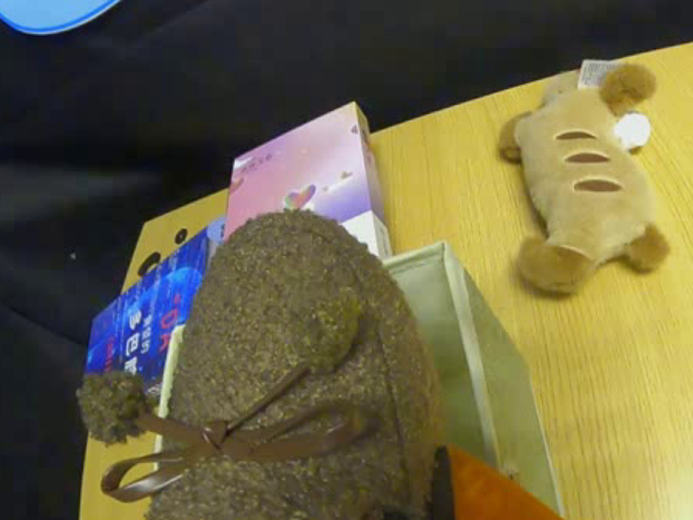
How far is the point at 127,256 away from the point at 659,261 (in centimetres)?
87.9

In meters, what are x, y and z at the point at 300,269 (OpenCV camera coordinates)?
(-0.014, 0.003, 0.149)

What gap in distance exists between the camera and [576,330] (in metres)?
0.355

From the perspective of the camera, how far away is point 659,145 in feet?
1.332

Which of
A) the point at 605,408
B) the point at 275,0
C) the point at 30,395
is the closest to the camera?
the point at 605,408

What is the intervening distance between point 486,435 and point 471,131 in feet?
1.465

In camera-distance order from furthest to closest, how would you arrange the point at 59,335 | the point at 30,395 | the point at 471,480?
1. the point at 59,335
2. the point at 30,395
3. the point at 471,480

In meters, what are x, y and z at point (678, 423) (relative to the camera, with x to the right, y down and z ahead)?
(0.220, 0.131, 0.274)

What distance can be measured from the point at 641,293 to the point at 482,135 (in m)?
0.281

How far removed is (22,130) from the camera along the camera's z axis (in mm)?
655

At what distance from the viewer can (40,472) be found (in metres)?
0.730

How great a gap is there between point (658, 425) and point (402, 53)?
0.542m

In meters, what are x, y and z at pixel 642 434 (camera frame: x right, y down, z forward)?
(0.197, 0.140, 0.283)

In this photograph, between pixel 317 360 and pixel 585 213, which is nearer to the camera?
pixel 317 360

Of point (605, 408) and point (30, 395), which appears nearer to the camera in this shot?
point (605, 408)

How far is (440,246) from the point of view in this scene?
9.78 inches

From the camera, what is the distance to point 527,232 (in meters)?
0.430

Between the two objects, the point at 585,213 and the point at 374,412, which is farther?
the point at 585,213

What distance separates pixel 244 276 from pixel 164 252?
63.0 cm

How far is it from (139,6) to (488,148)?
46.6 centimetres

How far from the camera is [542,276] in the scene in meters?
0.357

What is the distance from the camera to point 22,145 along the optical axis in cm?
68.3

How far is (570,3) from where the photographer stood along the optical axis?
0.506m
